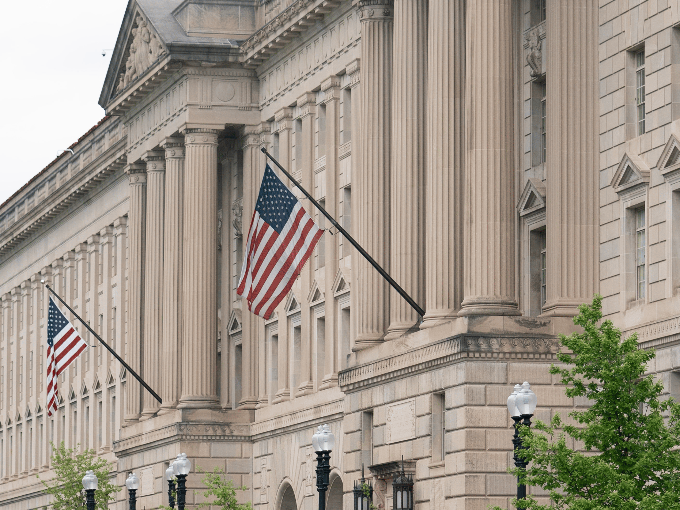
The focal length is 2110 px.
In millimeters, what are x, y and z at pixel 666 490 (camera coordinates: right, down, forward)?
(6385, 4593, 41194)

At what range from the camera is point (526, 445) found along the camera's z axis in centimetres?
4208

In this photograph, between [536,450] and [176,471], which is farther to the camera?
[176,471]

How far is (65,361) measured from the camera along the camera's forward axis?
76.2 m

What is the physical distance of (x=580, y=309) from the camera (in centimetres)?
4853

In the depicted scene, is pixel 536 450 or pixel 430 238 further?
pixel 430 238

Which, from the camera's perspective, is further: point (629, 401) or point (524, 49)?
point (524, 49)

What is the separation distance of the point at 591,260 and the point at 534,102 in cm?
545

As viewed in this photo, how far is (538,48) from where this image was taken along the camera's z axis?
6062 centimetres

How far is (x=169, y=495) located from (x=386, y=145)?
1632 centimetres

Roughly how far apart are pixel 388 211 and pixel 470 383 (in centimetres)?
1195

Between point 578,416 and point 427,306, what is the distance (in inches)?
765

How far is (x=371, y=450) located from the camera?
2572 inches

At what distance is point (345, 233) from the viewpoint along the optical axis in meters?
59.6

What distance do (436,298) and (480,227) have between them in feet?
9.09

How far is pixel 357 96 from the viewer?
7231 centimetres

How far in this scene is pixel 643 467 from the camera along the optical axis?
4105cm

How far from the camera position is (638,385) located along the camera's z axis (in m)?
42.3

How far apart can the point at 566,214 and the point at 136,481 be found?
980 inches

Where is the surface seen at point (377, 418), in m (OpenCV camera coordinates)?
(1.15, 5.01, 64.56)

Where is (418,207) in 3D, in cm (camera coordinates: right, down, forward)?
(242, -146, 6543)
